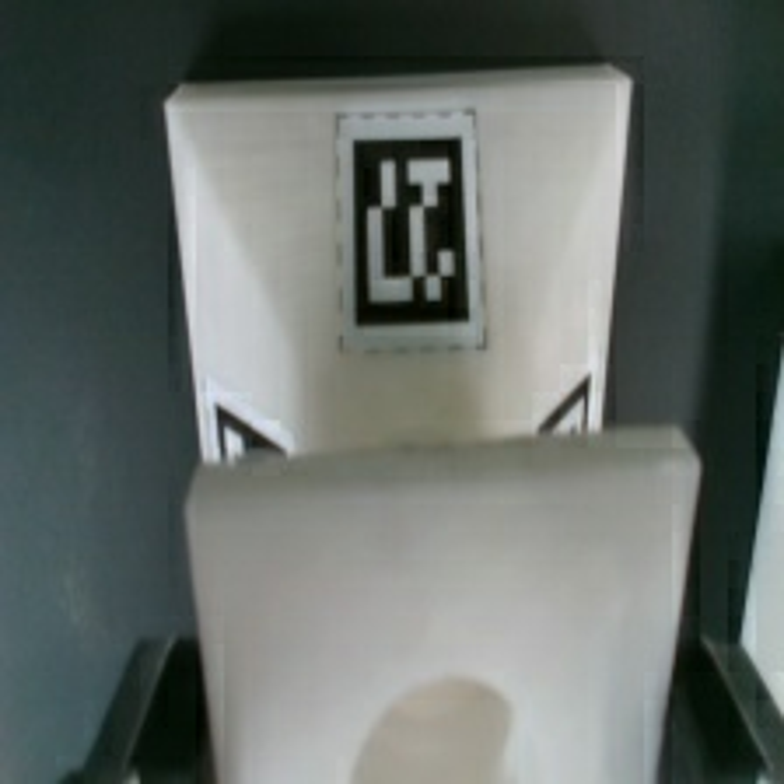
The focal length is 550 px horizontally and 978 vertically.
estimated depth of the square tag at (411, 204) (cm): 10.8
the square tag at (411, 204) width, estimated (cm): 2.7
